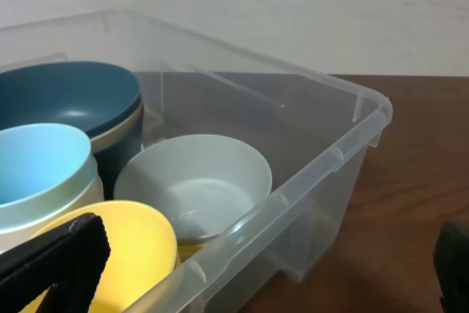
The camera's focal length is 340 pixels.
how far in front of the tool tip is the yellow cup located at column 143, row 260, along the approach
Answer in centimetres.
5.0
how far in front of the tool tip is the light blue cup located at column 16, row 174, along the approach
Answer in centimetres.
10.4
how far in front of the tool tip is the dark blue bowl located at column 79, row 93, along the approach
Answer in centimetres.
28.6
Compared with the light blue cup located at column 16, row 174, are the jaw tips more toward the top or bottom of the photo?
bottom
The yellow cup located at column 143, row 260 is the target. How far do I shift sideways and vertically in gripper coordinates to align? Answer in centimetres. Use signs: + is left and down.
[5.9, 5.8]
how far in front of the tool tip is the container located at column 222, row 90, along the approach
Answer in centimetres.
26.8
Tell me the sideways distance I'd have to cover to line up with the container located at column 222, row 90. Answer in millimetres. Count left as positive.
47
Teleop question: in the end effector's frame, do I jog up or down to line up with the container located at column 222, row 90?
down
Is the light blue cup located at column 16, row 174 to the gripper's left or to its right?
left
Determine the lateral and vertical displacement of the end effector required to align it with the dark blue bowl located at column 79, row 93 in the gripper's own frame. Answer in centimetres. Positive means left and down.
[20.9, 6.0]
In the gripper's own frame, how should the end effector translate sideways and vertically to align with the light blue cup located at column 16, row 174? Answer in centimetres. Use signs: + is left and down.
[15.4, 4.6]
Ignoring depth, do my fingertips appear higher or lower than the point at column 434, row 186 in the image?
lower
